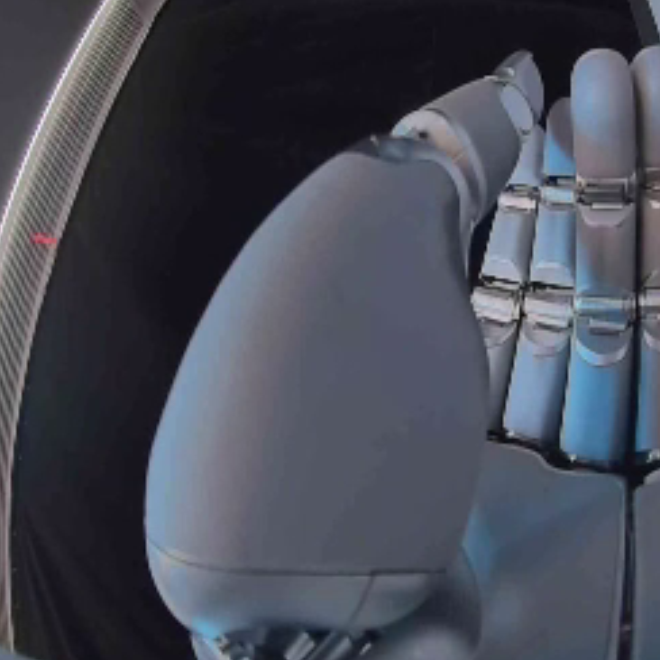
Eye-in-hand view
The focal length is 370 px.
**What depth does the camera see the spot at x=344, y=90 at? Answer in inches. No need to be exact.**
Approximately 26 in.

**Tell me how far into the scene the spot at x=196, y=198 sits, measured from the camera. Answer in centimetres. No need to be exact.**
Approximately 82 cm.

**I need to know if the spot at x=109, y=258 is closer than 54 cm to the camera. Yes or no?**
No.

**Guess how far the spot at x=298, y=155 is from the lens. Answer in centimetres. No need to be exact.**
Approximately 69 cm.

